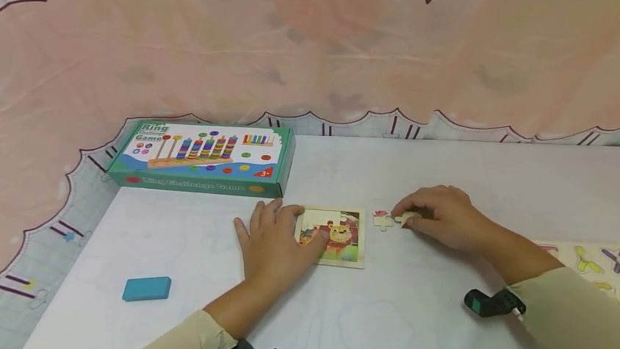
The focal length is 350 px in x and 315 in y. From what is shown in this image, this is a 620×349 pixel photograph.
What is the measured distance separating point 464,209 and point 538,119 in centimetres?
27.2

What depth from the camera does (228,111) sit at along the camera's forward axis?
67.1 cm

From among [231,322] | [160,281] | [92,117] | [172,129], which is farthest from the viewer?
[172,129]

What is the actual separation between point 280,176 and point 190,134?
0.651 feet

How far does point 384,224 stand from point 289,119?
281 mm

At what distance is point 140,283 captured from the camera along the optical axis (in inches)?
19.88

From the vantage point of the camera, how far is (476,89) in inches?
22.36

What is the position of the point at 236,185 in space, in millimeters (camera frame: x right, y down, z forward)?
(-124, 21, 594)

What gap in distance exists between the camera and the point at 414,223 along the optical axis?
1.795 feet

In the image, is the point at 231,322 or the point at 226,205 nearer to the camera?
the point at 231,322

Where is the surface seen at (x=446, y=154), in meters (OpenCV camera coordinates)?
(0.253, -0.041, 0.655)

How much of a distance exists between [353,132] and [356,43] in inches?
8.56

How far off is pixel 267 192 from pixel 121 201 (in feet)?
0.880

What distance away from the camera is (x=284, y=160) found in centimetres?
61.9

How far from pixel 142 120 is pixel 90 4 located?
0.845 ft

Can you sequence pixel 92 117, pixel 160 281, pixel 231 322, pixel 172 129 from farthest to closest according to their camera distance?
pixel 172 129
pixel 92 117
pixel 160 281
pixel 231 322

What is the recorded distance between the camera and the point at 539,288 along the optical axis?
0.393 m

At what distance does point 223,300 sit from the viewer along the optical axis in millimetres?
440

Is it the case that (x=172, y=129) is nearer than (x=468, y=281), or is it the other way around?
(x=468, y=281)

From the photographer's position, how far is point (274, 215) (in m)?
0.550

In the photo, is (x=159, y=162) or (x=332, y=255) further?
(x=159, y=162)

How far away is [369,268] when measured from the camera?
0.524 meters

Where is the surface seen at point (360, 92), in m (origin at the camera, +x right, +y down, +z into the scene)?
(0.086, -0.154, 0.590)
